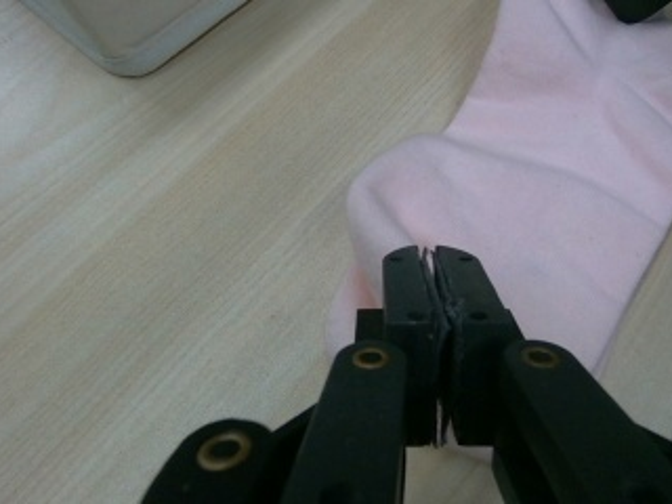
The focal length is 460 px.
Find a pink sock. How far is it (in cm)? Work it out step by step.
Position in the image: (549, 183)
Endpoints: (433, 134), (639, 276)
Apparent size = √((639 − 433)² + (276 − 134)²) = 250 px
Actual size ≈ 8.3 cm
Distance from the camera = focal length × actual size ÷ apparent size = 460 × 8.3 ÷ 250 = 15.3 cm
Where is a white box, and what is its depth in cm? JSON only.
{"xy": [129, 34], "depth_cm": 16.4}
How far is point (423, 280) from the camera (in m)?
0.09
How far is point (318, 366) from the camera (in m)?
0.14
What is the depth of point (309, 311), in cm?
14.5
